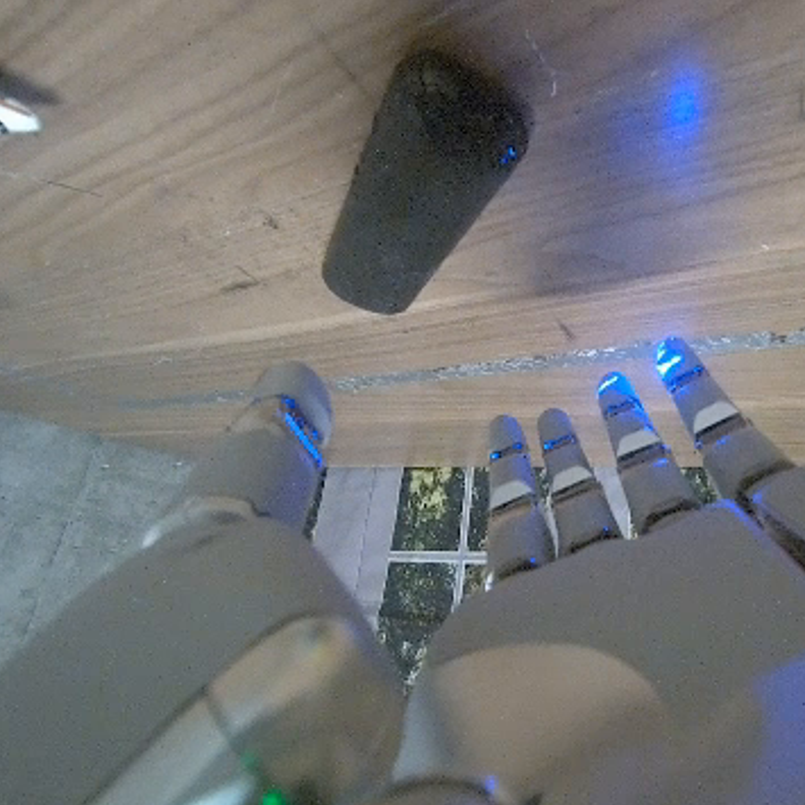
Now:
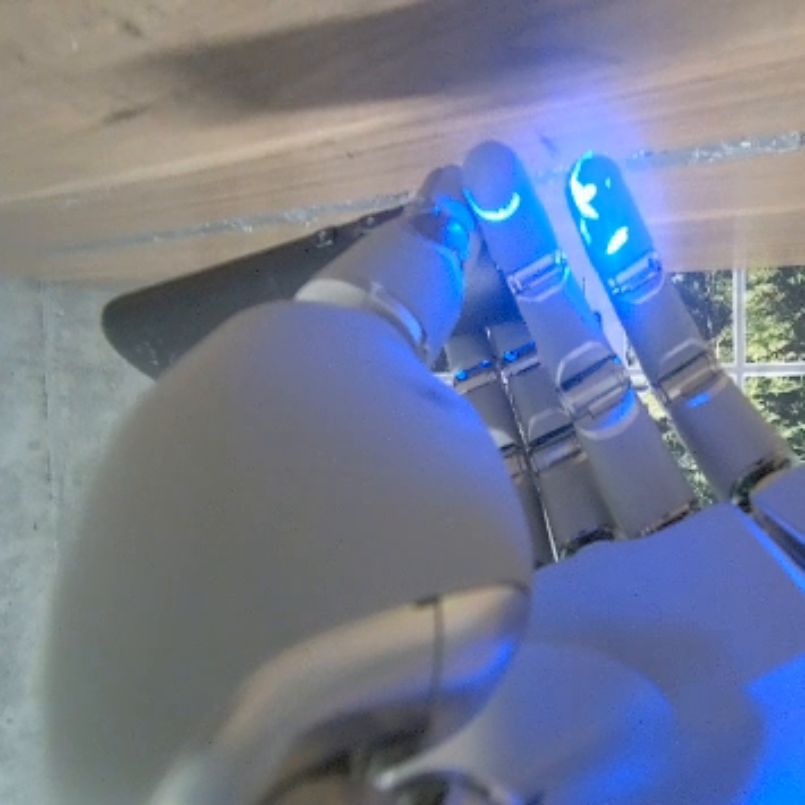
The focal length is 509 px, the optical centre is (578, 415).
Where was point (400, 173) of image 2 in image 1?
[442, 349]
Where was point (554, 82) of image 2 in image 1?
[572, 279]
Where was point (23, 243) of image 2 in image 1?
[105, 397]
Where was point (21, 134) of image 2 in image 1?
[154, 298]
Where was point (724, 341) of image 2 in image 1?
hidden
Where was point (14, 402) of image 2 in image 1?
[28, 546]
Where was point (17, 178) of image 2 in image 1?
[132, 334]
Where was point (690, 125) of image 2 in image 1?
[680, 321]
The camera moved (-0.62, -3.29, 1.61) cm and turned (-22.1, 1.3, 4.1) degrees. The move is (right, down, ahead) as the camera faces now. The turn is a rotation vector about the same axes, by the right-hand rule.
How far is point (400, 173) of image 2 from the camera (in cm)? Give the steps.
In image 1: (442, 349)
Lens distortion: small, but non-square pixels can throw off triangulation
Depth by eye ≈ 27.0 cm
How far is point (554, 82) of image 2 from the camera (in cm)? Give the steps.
In image 1: (572, 279)
Lens distortion: small, but non-square pixels can throw off triangulation
Depth by eye ≈ 18.2 cm
